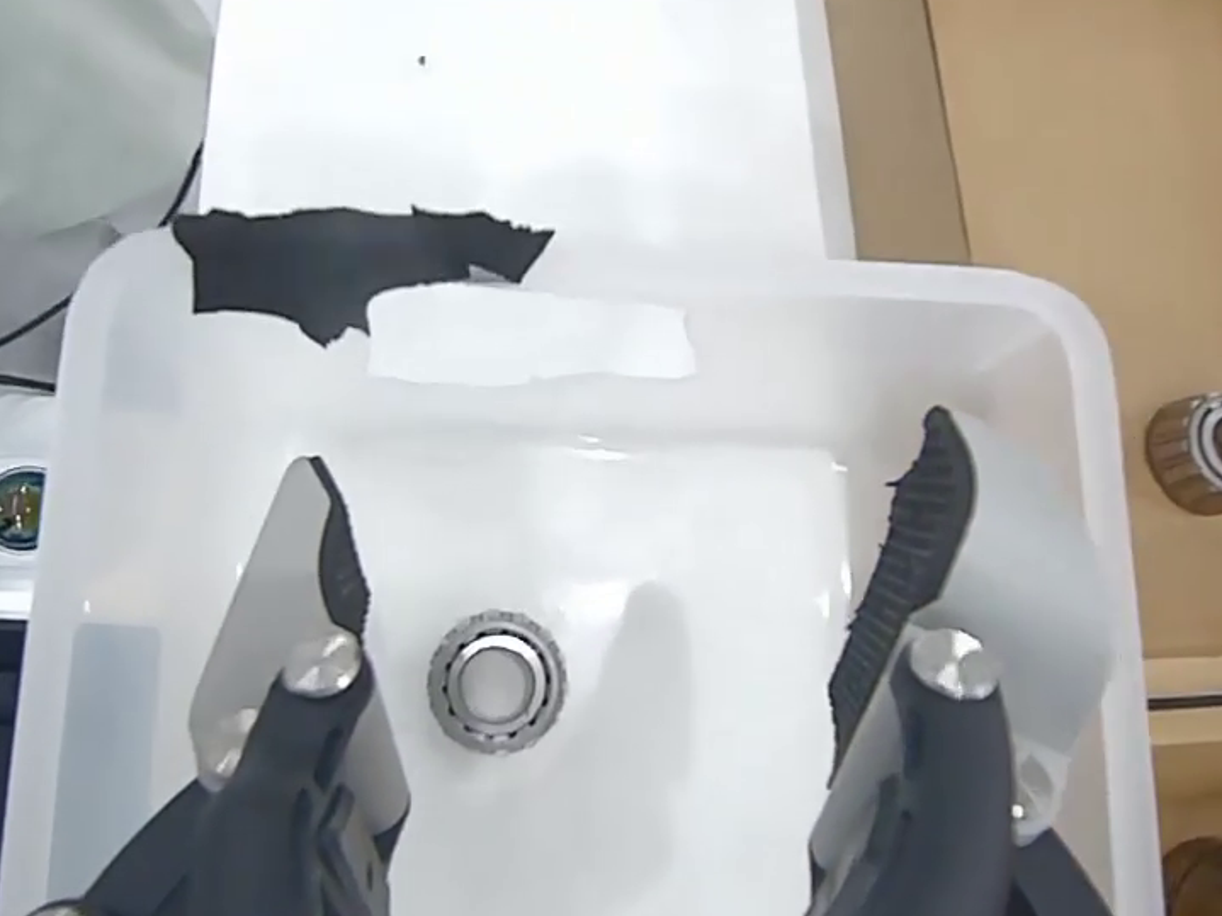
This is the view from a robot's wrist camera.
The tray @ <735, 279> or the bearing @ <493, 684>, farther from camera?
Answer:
Farther: the bearing
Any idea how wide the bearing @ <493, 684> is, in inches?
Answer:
I'd put it at 1.4 in.
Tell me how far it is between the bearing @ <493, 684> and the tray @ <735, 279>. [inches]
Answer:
Around 4.9 in, point to point.
